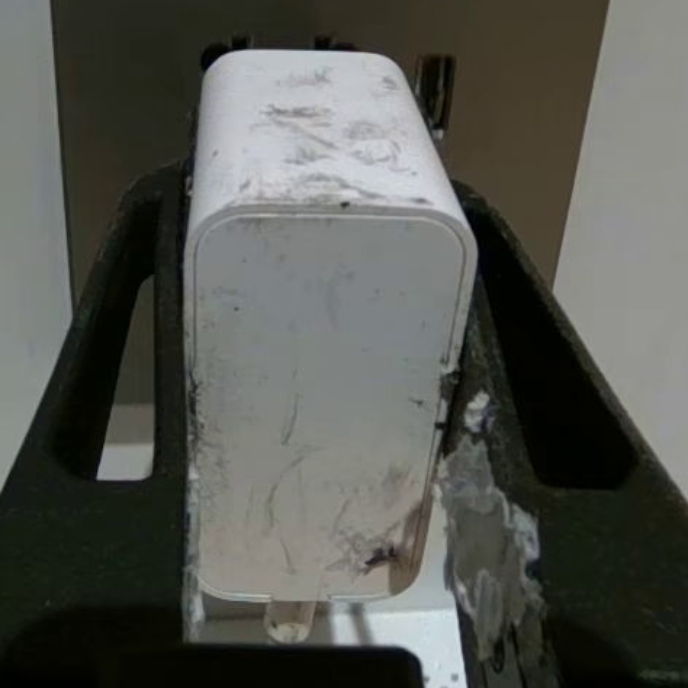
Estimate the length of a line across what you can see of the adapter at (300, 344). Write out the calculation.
Real size: about 2.9 cm
Edges: (185, 344), (462, 344)
Size in pixels = 462 - 185 = 277 px
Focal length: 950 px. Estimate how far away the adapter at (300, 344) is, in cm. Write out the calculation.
Depth = focal length * real size / size in pixels = 950 * 2.9 / 277 = 9.9 cm
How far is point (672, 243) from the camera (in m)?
0.180
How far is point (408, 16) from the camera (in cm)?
15.2
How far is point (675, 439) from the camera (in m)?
0.200
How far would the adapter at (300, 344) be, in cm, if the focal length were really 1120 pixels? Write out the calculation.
Depth = focal length * real size / size in pixels = 1120 * 2.9 / 277 = 11.7 cm
